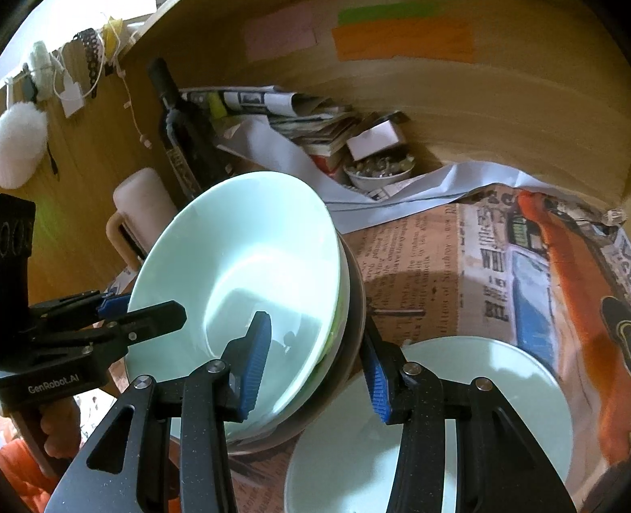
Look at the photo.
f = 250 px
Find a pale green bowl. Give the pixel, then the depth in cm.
x=245, y=271, 16.7 cm
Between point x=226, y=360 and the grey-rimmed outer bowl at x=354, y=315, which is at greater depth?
The grey-rimmed outer bowl at x=354, y=315.
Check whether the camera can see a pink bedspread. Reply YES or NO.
NO.
